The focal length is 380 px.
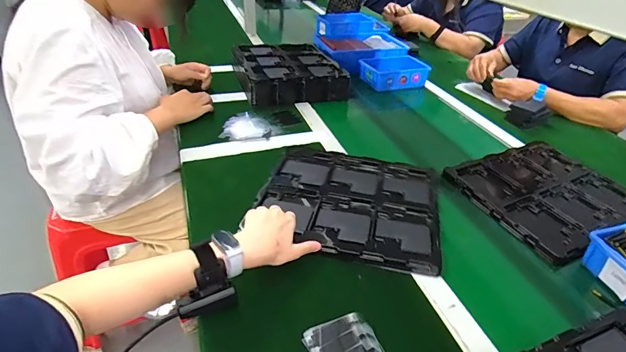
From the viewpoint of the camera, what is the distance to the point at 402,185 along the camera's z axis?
0.750 meters

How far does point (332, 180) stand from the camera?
0.756 metres

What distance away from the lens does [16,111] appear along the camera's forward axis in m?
0.733

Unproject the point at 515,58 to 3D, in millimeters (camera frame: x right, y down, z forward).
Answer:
(776, -449, 1389)

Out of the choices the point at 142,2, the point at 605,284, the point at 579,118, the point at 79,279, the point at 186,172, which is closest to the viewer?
the point at 79,279

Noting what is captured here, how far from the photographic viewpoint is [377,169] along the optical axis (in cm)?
77.9

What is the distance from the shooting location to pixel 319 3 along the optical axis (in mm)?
2180

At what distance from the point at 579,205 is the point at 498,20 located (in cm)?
115.0

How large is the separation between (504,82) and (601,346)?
92.0cm

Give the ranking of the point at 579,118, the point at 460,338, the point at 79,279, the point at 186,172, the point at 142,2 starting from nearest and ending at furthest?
the point at 79,279 → the point at 460,338 → the point at 186,172 → the point at 142,2 → the point at 579,118

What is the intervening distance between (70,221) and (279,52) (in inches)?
28.76

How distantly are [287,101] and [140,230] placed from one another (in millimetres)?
505

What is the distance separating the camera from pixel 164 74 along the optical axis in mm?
1093

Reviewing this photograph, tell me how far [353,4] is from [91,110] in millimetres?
1250

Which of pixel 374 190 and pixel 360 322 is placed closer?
pixel 360 322

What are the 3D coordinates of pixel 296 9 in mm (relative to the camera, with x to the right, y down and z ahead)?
(-90, -957, 2173)

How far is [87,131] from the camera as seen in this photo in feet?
2.537

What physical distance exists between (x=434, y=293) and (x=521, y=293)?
157mm

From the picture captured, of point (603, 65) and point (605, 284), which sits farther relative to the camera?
point (603, 65)

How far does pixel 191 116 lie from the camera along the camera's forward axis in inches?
36.78

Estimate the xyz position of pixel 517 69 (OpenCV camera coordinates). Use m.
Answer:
(0.792, -0.410, 1.404)

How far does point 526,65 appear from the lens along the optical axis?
4.367 ft

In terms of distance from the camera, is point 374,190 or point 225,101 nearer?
point 374,190
